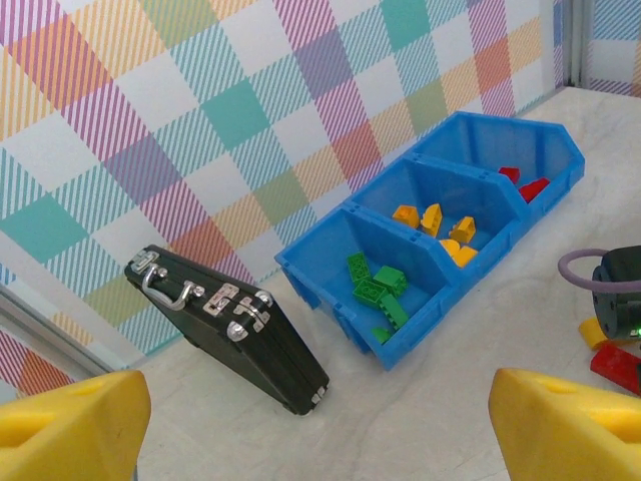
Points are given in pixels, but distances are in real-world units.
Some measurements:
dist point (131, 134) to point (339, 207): 34.6 cm
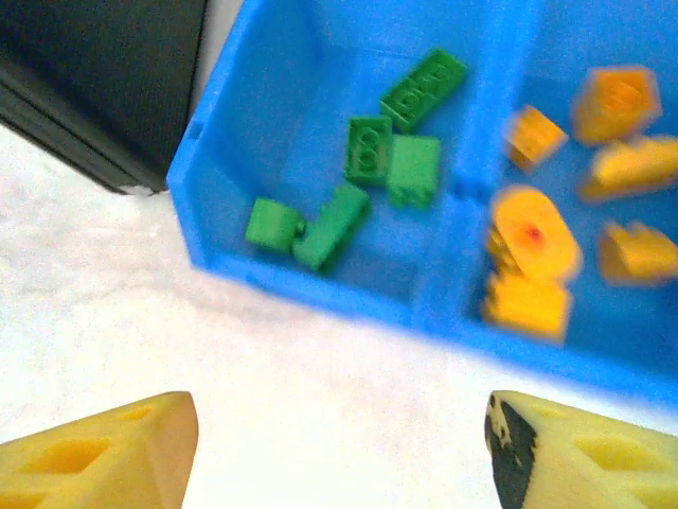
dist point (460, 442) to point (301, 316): 13.6 cm
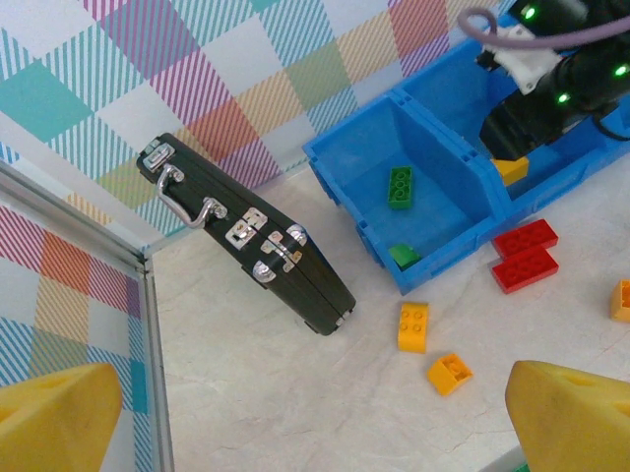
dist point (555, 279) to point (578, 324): 5.6 cm
